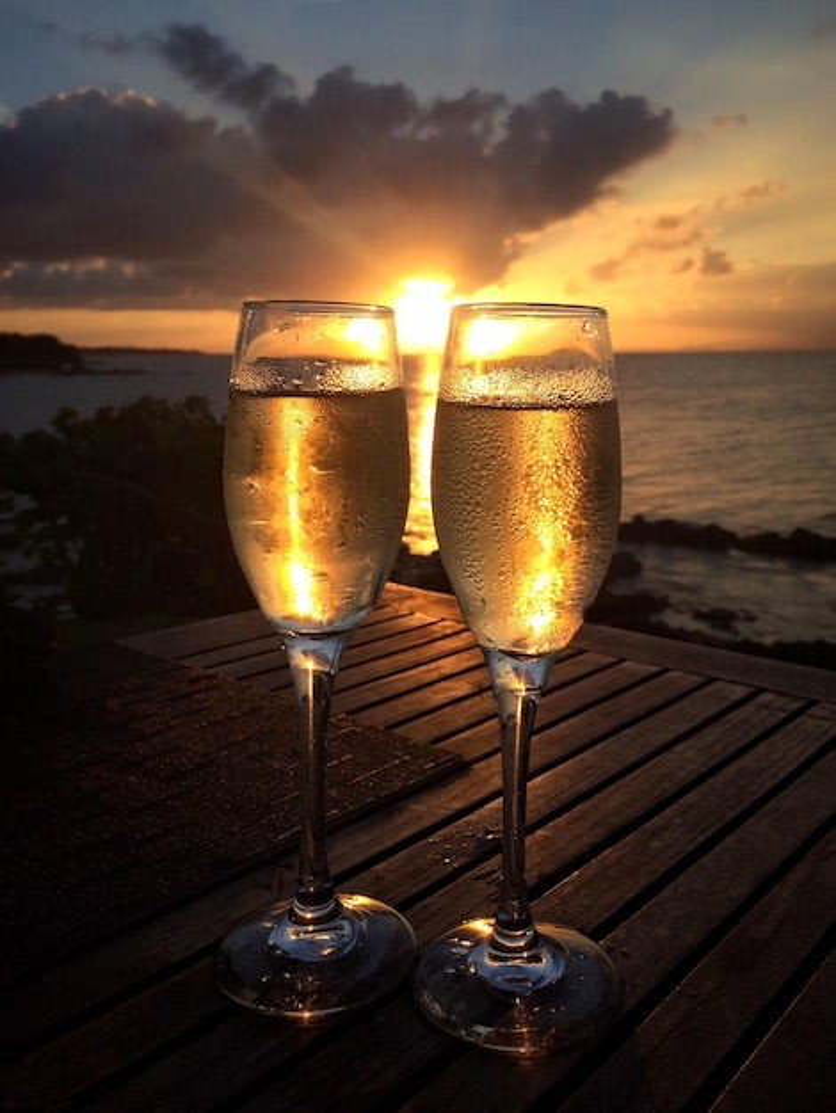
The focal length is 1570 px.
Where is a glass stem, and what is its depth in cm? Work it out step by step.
Location: (514, 786)
Edges: (511, 950), (518, 658)
Span in the image = √((518 − 511)² + (950 − 658)²) = 292 px
True span ≈ 8.7 cm
Distance from the camera = focal length × true span ÷ span in the image = 1570 × 8.7 ÷ 292 = 46.8 cm
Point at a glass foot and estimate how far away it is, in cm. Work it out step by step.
Location: (518, 989)
Edges: (415, 982), (619, 996)
Span in the image = √((619 − 415)² + (996 − 982)²) = 204 px
True span ≈ 6.1 cm
Distance from the camera = focal length × true span ÷ span in the image = 1570 × 6.1 ÷ 204 = 46.9 cm
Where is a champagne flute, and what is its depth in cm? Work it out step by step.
Location: (522, 623)
Edges: (516, 1049), (527, 308)
Span in the image = √((527 − 516)² + (1049 − 308)²) = 741 px
True span ≈ 21.3 cm
Distance from the camera = focal length × true span ÷ span in the image = 1570 × 21.3 ÷ 741 = 45.1 cm
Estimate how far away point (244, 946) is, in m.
0.487
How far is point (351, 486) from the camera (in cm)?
46.0
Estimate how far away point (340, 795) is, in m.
0.599
